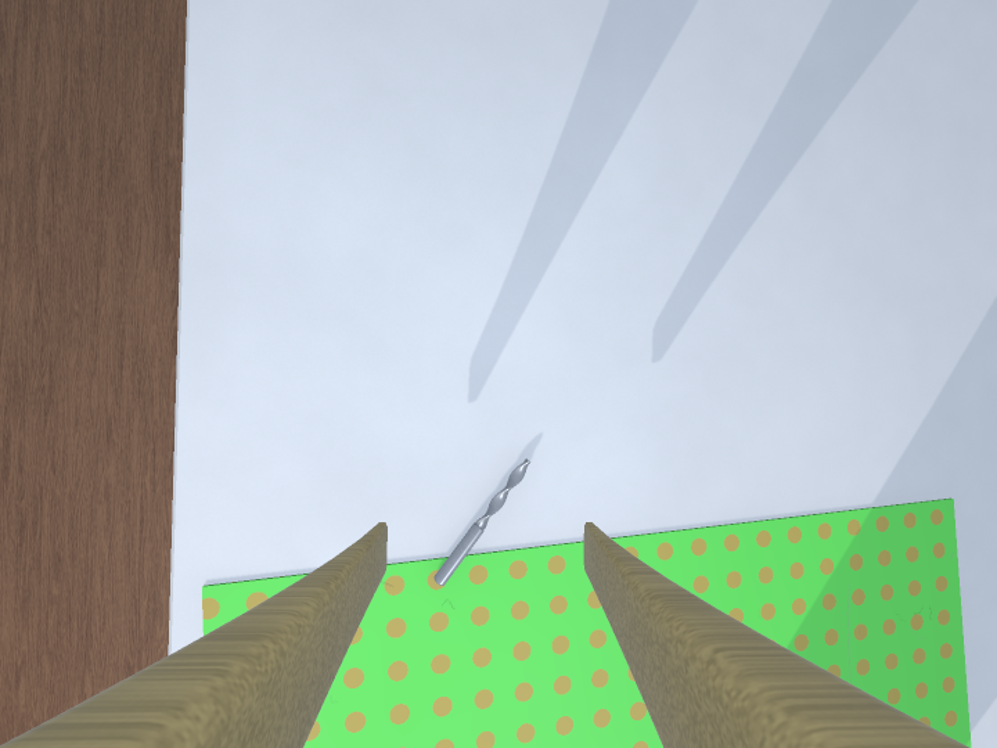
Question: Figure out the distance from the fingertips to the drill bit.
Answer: about 2.9 centimetres

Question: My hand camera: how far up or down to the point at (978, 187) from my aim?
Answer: 15.1 centimetres up

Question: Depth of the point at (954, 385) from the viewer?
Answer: about 20.9 centimetres

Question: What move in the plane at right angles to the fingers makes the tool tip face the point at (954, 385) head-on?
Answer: 23.5 centimetres to the right, 4.8 centimetres up

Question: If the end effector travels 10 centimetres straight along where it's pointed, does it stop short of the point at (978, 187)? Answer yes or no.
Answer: no

